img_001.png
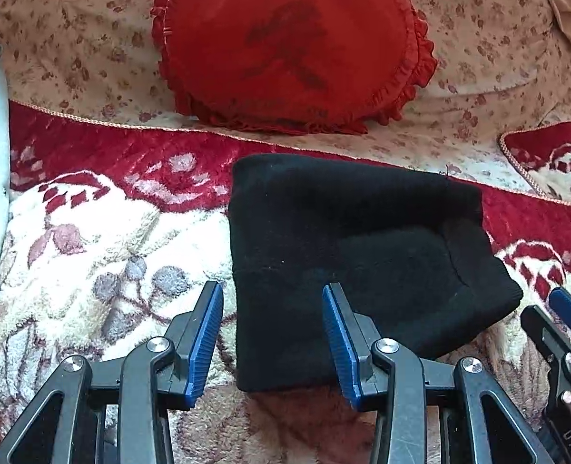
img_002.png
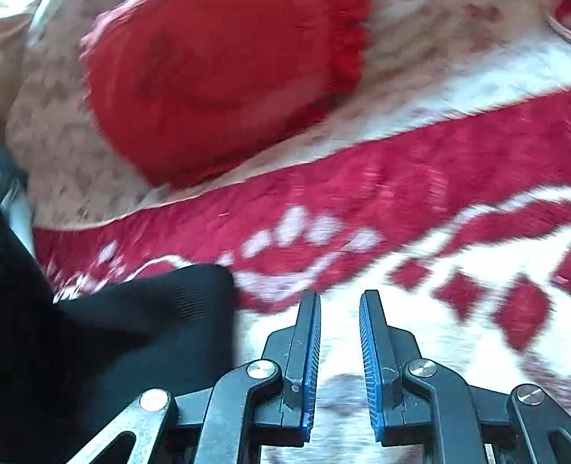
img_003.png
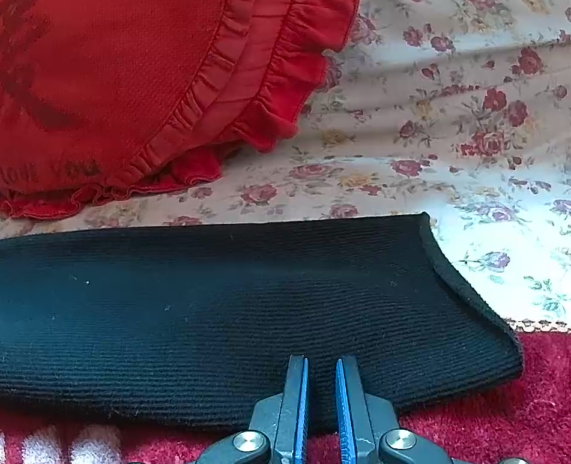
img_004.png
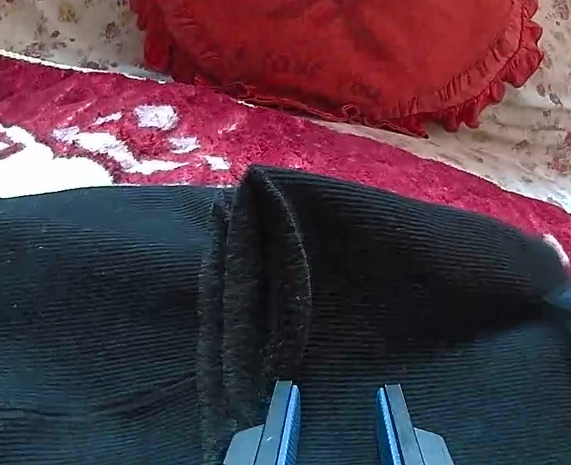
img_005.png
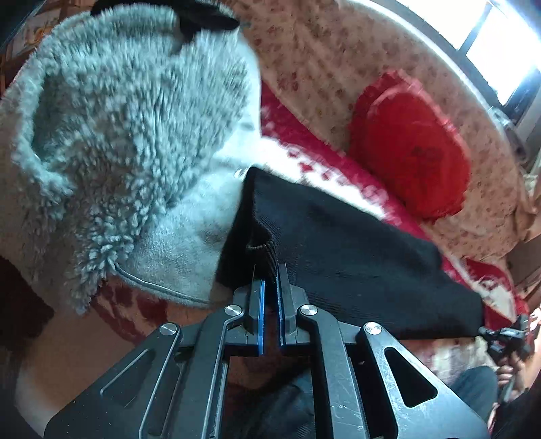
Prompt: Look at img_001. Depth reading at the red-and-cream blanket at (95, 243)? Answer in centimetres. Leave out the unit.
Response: 21.3

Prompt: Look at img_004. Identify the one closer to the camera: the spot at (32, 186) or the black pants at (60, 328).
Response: black pants at (60, 328)

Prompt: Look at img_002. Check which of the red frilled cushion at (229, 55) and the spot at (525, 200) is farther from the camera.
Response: red frilled cushion at (229, 55)

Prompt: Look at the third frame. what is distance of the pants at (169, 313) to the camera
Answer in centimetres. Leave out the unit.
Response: 14.1

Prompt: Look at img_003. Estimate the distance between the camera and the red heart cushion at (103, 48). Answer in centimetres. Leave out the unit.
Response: 20.4

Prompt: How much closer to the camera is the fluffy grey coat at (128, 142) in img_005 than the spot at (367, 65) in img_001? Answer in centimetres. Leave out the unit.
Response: 24.7

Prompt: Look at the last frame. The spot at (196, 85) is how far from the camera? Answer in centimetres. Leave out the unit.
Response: 16.5

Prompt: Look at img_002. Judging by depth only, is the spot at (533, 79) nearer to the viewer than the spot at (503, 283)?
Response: No.

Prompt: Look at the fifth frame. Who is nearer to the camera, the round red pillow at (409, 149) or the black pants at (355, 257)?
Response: black pants

